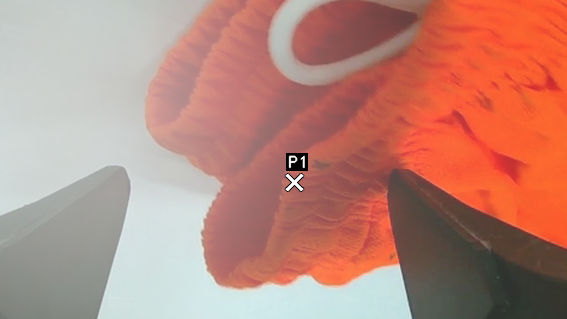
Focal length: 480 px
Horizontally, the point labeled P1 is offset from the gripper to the right.
